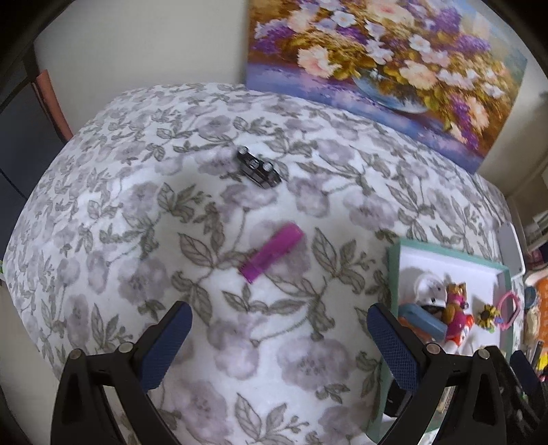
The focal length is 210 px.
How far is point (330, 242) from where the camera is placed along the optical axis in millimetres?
235

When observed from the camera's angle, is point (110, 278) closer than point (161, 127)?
Yes

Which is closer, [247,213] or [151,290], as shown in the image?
[151,290]

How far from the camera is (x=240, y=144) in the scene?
0.296m

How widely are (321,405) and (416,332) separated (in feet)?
0.400

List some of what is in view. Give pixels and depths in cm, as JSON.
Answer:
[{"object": "small black toy car", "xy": [259, 167], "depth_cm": 24.0}, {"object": "green-rimmed tray", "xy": [392, 270], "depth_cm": 20.7}]

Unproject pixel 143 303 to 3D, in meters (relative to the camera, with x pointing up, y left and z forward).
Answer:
(-0.069, 0.148, 0.191)

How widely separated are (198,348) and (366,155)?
0.340 m

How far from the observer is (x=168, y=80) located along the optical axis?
414 millimetres

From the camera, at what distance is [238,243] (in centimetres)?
22.9

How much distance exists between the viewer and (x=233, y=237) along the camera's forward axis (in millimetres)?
231

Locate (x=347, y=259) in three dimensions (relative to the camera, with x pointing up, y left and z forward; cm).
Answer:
(-2.1, -7.9, 22.7)

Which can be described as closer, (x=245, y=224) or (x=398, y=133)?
(x=245, y=224)

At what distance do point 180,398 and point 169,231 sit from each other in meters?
0.192

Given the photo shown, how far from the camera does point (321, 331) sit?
0.635 feet

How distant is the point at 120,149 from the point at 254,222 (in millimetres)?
326

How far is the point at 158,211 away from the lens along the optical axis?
0.240 meters

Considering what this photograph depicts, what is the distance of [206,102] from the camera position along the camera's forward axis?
35.9cm
